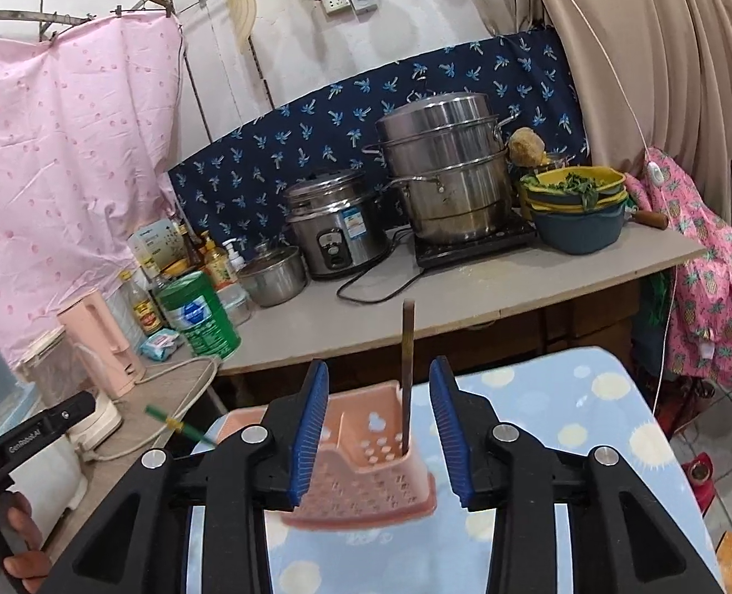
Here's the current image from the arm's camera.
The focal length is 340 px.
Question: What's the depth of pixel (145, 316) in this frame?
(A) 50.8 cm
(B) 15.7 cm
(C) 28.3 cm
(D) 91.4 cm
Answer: (D)

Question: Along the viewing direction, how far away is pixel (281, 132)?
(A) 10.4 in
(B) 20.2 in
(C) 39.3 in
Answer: (C)

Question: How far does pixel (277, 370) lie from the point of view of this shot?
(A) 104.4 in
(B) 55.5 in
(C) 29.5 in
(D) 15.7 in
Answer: (C)

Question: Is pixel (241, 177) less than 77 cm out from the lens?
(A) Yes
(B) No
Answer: (B)

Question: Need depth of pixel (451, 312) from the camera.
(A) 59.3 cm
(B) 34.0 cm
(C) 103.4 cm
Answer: (A)

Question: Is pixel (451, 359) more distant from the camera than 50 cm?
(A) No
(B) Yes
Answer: (B)

